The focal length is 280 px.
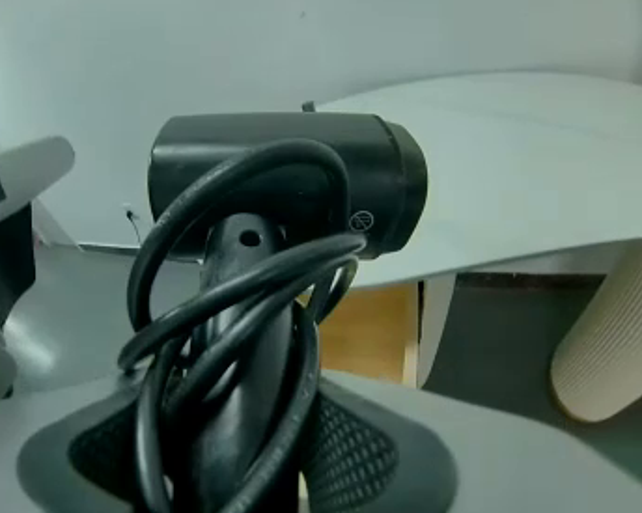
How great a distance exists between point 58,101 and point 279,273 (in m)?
1.608

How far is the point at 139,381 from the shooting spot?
0.077m

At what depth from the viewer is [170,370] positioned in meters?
0.084

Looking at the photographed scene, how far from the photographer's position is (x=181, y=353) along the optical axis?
88 mm

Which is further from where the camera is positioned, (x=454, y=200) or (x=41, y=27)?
(x=41, y=27)

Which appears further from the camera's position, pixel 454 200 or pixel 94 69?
pixel 94 69

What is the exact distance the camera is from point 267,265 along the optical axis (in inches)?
3.39

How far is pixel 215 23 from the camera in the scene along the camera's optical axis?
57.7 centimetres

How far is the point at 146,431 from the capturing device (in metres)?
0.067

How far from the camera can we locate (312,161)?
0.098 metres

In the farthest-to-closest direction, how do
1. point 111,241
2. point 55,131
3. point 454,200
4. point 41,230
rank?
point 41,230
point 111,241
point 55,131
point 454,200

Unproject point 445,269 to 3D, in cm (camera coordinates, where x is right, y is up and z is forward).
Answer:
(10.8, -1.2, 25.2)

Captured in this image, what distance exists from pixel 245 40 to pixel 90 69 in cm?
71.7

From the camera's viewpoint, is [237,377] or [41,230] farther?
[41,230]

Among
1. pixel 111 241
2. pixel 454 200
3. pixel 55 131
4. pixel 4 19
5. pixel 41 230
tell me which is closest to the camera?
pixel 454 200

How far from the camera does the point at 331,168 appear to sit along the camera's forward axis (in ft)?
0.333

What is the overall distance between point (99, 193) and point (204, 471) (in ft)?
5.947

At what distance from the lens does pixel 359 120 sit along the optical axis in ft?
0.403

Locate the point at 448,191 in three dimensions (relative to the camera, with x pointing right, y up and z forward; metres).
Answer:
(0.148, 0.071, 0.322)

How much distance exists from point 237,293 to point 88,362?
5.763 ft

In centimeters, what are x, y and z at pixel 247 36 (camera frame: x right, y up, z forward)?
(-16.1, 58.3, 60.0)

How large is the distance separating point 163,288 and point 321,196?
5.466 feet

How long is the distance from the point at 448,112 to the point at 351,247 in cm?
48.6
